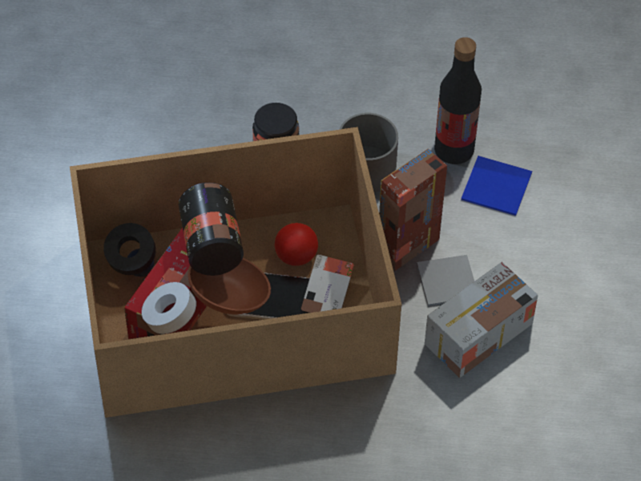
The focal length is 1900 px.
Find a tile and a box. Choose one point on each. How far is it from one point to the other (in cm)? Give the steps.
Tile: pixel (497, 185), depth ≈ 278.8 cm
Box: pixel (480, 319), depth ≈ 256.9 cm
Difference across the image ≈ 19.2 cm
Depth difference = 278.8 − 256.9 = 21.9 cm
Straight-line distance = √(difference across the image² + depth difference²) = √(19.2² + 21.9²) = 29.1 cm
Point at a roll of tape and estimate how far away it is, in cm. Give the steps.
Location: (126, 236)
Opposite edges: (107, 260), (151, 238)
Apparent size = √((151 − 107)² + (260 − 238)²) = 49 px
Actual size ≈ 6.9 cm
Depth = focal length × actual size ÷ apparent size = 1900 × 6.9 ÷ 49 = 267.6 cm
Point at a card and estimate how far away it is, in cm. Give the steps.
Location: (327, 284)
Opposite edges: (309, 281), (345, 292)
Apparent size = √((345 − 309)² + (292 − 281)²) = 38 px
Actual size ≈ 5.3 cm
Depth = focal length × actual size ÷ apparent size = 1900 × 5.3 ÷ 38 = 265.0 cm
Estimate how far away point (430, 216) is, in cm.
266.2
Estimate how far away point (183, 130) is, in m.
2.848
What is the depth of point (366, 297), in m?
2.672
